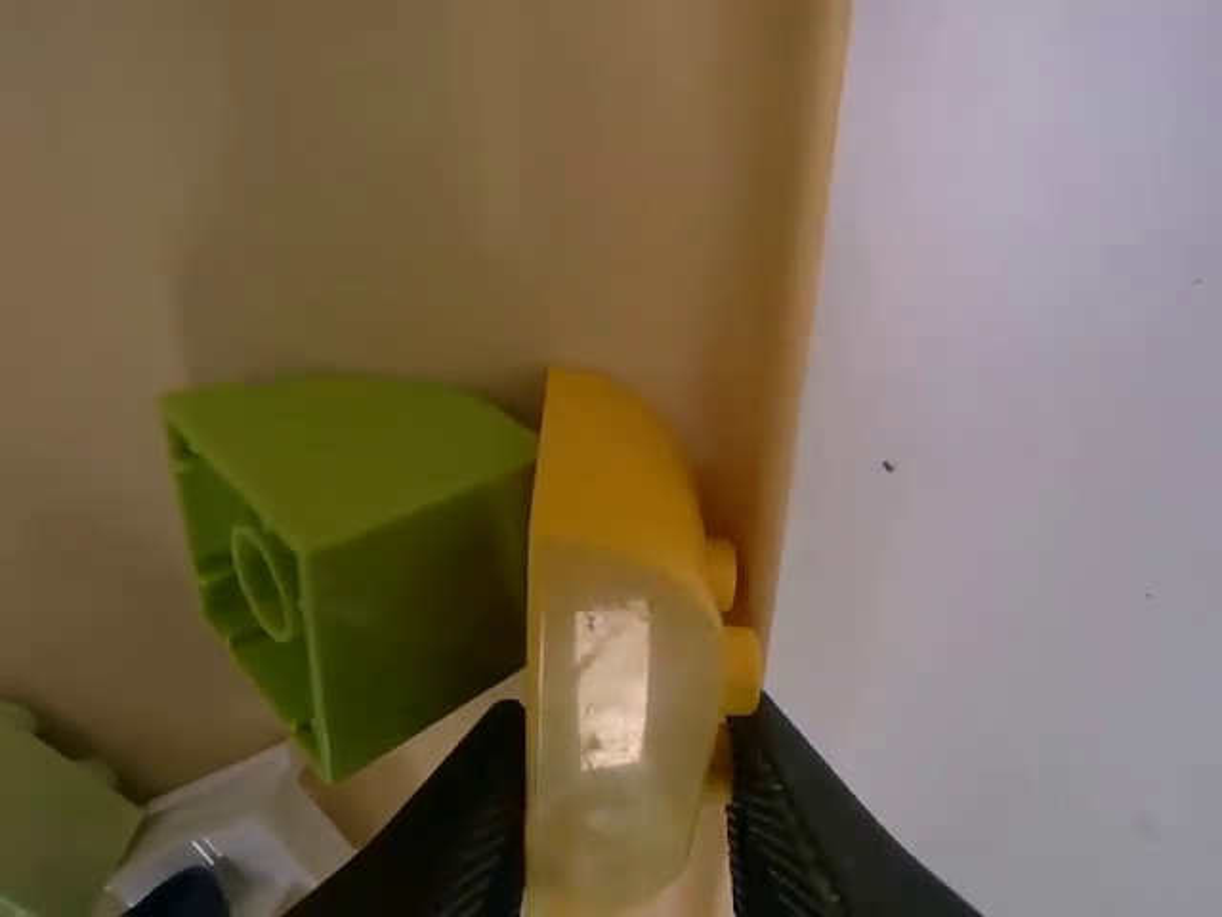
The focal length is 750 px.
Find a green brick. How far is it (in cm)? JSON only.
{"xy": [413, 554], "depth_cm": 6.9}
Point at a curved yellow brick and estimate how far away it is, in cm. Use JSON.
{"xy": [611, 671], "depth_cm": 6.8}
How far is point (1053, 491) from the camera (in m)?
0.103
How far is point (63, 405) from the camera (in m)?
0.088
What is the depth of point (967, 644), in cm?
11.8
